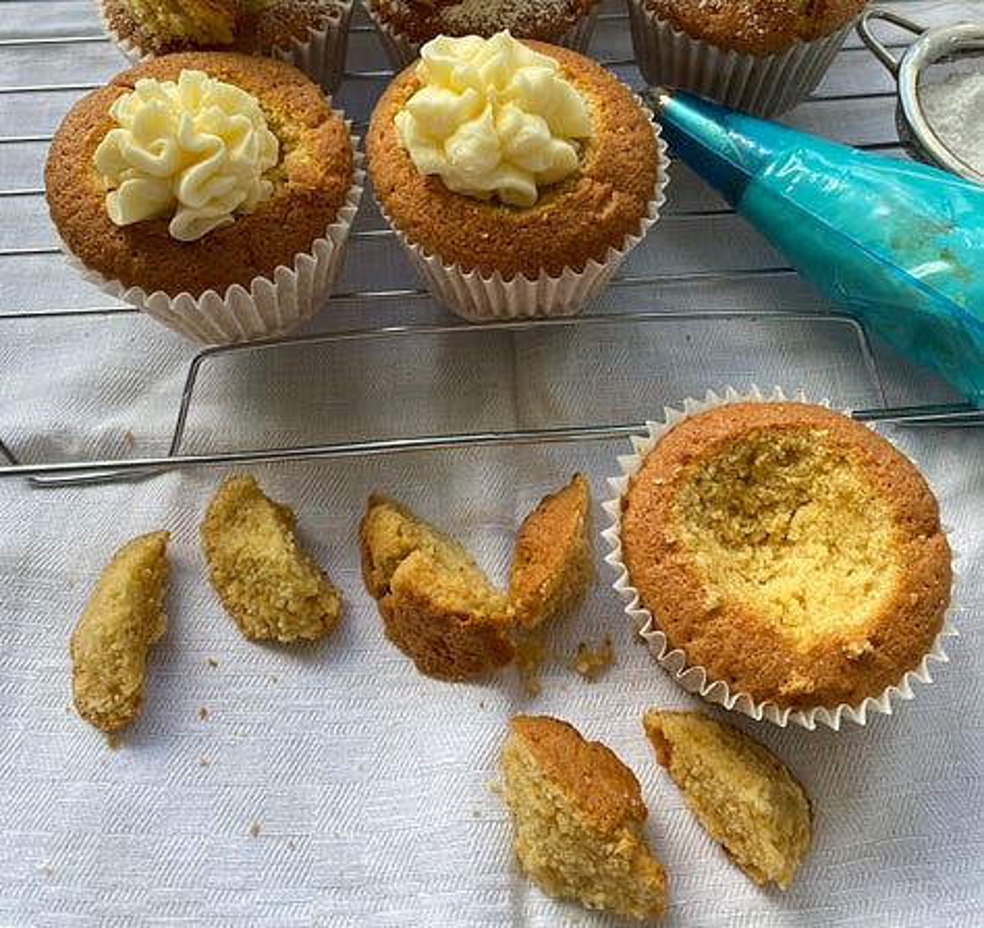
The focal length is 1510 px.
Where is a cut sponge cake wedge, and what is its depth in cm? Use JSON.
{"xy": [580, 819], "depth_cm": 30.9}
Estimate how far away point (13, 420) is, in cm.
37.5
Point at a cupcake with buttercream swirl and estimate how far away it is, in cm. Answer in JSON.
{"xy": [208, 194], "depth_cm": 33.1}
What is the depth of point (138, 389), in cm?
38.2
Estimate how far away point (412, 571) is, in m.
0.333
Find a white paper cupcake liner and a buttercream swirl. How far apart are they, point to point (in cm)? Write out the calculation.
White paper cupcake liner: pixel (677, 657), depth: about 31.9 cm
Buttercream swirl: pixel (493, 119), depth: about 33.5 cm
Difference across the image: about 12.3 cm
Depth difference = 33.5 - 31.9 = 1.6 cm
Straight-line distance = sqrt(difference across the image^2 + depth difference^2) = sqrt(12.3^2 + 1.6^2) = 12.4 cm
